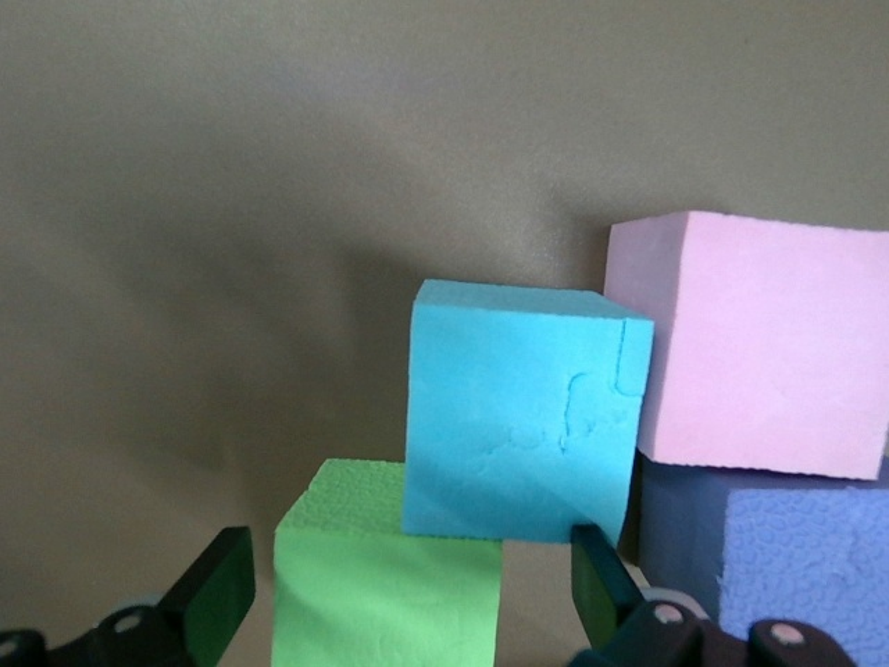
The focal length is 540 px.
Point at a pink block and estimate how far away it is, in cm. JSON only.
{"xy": [767, 309], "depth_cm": 13.0}
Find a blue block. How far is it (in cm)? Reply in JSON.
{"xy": [529, 375], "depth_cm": 13.3}
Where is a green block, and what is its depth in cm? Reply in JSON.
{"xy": [368, 594], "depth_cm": 13.9}
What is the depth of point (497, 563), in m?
0.138
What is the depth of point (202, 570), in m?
0.124
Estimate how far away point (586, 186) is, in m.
0.182
